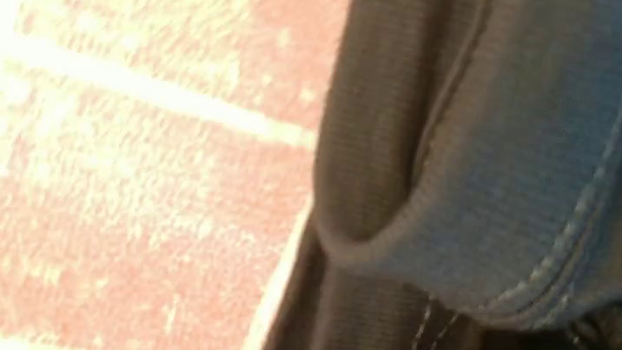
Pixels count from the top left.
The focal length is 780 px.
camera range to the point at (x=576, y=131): 9 centimetres
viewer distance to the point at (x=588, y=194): 9 centimetres
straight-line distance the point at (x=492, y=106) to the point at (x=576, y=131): 1 centimetre
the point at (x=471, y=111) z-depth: 9 centimetres
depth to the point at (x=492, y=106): 9 centimetres
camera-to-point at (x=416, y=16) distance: 10 centimetres
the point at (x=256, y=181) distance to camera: 11 centimetres
